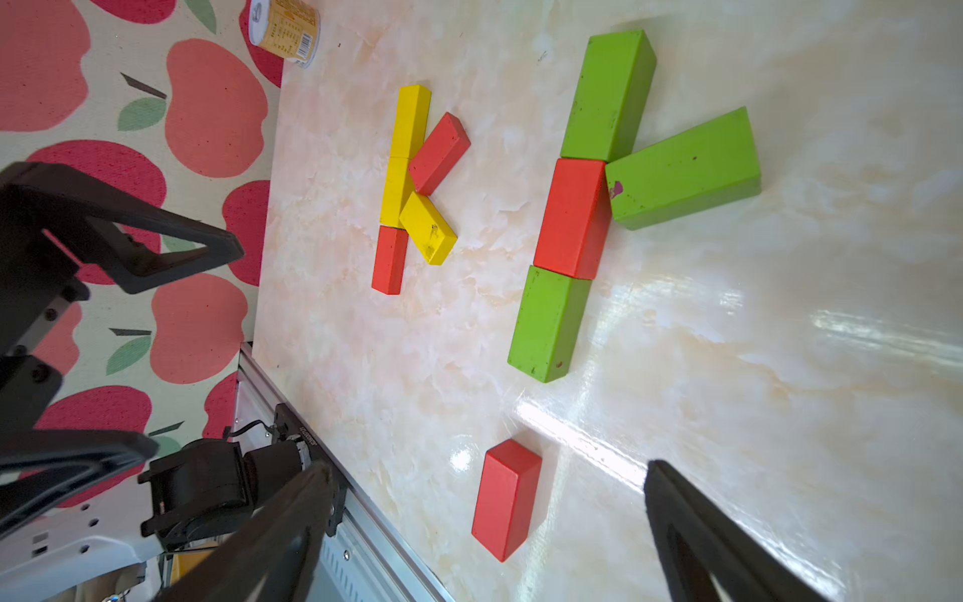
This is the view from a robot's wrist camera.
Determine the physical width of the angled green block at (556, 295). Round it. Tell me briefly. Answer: Just about 4 cm.
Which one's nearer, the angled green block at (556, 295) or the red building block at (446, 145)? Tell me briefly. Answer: The angled green block is closest.
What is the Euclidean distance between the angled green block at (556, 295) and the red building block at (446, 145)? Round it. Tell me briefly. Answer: I'd say 16 cm.
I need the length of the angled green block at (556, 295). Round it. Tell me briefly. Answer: That's around 6 cm.
